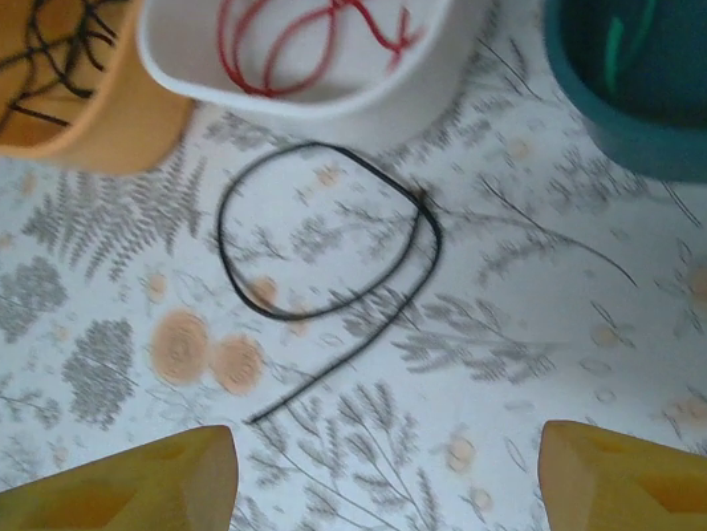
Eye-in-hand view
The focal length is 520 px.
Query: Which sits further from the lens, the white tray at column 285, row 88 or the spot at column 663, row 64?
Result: The white tray at column 285, row 88, I'd say.
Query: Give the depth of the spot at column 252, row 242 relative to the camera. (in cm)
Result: The spot at column 252, row 242 sits about 28.2 cm away.
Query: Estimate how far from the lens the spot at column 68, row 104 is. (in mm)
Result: Estimated at 373 mm.
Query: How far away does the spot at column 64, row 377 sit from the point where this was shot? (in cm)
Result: The depth is 32.2 cm.
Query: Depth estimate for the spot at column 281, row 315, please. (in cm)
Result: Depth: 26.4 cm.
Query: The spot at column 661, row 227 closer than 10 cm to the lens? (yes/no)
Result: No
